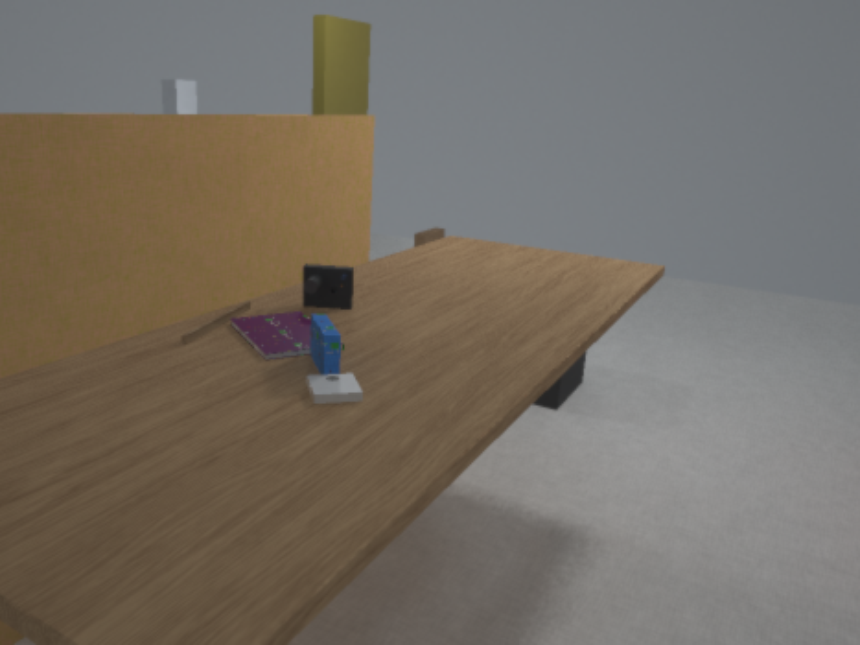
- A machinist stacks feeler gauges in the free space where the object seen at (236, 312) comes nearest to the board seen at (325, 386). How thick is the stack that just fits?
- 283 mm
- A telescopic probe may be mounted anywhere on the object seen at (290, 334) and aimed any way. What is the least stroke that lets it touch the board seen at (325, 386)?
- 124 mm
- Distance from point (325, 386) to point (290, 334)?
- 263 mm
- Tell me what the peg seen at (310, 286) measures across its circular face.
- 30 mm
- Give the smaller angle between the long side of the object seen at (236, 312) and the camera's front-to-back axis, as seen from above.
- 12 deg
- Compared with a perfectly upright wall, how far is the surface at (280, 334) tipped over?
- 90 deg
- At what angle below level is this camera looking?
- 17 deg
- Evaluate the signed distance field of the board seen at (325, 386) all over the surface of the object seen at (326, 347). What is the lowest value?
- 11 mm
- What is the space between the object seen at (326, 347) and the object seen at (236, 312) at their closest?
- 226 mm
